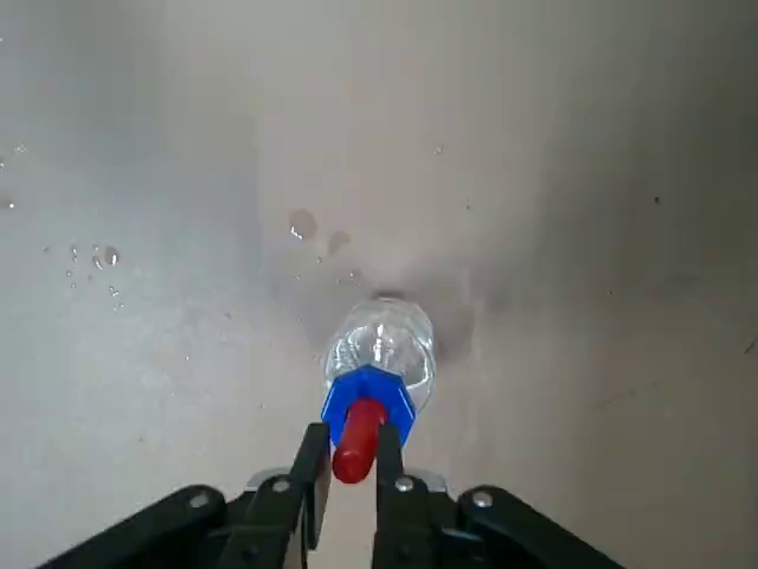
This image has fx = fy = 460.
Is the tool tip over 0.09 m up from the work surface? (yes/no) yes
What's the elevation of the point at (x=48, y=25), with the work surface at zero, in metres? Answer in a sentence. Its height is 0.00 m.
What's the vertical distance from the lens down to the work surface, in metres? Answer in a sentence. It's 0.27 m up.
